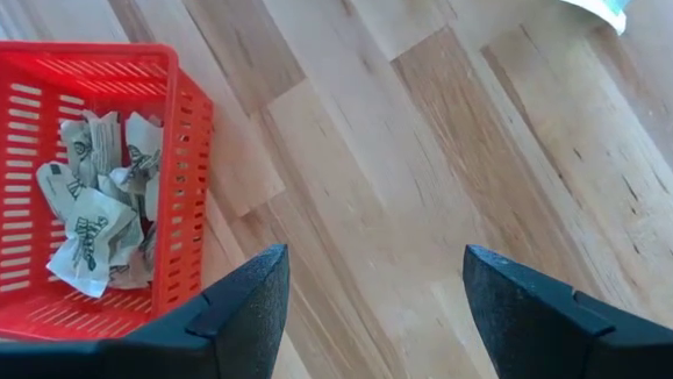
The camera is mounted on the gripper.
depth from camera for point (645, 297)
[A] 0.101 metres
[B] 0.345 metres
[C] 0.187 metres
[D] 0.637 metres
[C]
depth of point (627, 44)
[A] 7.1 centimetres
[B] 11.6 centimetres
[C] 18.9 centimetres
[C]
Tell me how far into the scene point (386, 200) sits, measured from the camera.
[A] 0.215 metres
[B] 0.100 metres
[A]
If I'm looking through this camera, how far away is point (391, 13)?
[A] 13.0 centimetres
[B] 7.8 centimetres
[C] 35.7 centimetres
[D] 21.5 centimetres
[D]
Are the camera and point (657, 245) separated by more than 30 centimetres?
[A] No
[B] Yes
[A]
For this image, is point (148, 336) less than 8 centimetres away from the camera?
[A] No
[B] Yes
[B]
